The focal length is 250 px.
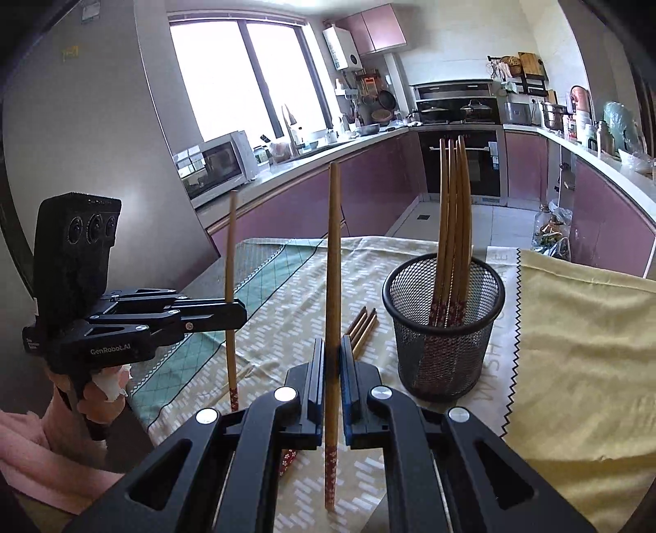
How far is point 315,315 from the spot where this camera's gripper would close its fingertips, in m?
0.20

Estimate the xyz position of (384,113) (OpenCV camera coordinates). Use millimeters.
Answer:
(607, -1883, 2272)

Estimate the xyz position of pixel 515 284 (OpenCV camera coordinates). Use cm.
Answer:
(23.4, 0.1, 25.6)

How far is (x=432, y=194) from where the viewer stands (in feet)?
7.47

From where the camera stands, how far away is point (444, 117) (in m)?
1.83

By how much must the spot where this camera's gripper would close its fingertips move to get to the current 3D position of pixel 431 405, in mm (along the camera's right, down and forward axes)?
(87, 69, 59)

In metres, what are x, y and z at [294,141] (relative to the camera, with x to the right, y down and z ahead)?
(-0.250, -1.011, 1.570)

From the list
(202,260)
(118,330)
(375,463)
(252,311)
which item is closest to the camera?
(118,330)

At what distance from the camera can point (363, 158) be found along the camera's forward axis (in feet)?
4.79

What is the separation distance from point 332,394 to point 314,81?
270.6 centimetres

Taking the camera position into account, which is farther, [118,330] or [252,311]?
[252,311]

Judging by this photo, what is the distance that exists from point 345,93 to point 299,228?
1.83 metres

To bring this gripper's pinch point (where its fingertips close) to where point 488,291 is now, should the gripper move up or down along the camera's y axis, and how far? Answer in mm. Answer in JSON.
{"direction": "up", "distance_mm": 31}

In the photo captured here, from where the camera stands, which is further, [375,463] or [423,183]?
[423,183]

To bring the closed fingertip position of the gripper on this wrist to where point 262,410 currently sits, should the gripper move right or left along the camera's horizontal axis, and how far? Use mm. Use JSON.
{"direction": "left", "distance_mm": 22}

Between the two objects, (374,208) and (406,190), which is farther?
(406,190)

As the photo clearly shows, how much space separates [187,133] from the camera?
103.5 centimetres

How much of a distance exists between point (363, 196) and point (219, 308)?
149.1cm

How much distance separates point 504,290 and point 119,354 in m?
0.24

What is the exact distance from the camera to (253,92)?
1.43 m

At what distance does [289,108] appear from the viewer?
1307 millimetres

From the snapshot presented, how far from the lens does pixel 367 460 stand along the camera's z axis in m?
0.16

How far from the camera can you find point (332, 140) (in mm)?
1914

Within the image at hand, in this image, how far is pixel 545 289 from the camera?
231mm

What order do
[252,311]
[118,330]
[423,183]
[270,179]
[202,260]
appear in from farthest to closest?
[423,183], [270,179], [202,260], [252,311], [118,330]

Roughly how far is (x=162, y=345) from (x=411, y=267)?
0.19m

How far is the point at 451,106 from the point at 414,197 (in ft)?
3.49
